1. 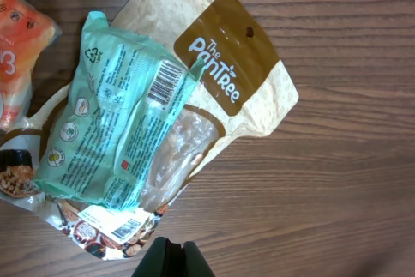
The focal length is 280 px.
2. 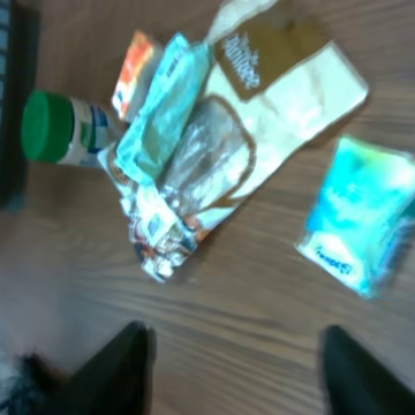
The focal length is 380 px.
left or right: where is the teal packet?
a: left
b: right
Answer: b
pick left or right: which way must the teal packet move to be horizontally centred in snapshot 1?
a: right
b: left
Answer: a
